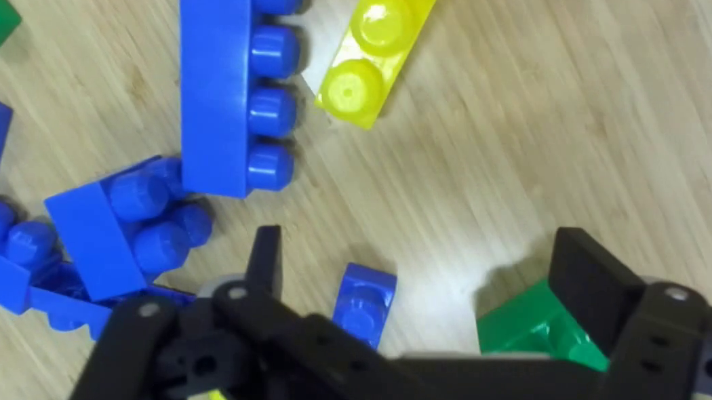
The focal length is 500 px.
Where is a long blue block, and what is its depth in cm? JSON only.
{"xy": [216, 74], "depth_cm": 26.1}
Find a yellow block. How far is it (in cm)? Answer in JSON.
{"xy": [392, 34], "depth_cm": 21.3}
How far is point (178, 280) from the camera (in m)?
0.350
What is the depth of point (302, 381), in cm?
8.9
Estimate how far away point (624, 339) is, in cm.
9.3
